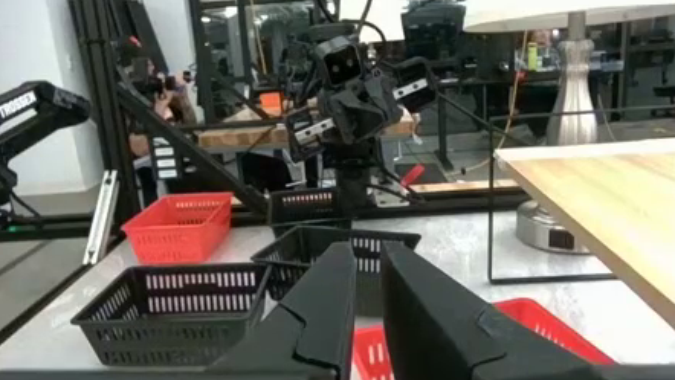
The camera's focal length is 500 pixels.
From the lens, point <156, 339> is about 16.4 inches away.
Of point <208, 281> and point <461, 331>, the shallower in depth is point <461, 331>.
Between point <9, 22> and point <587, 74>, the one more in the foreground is point <587, 74>.
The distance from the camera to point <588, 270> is 21.1 inches.
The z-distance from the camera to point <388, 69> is 23.5 inches.
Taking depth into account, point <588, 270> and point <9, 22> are 133.9 inches apart.
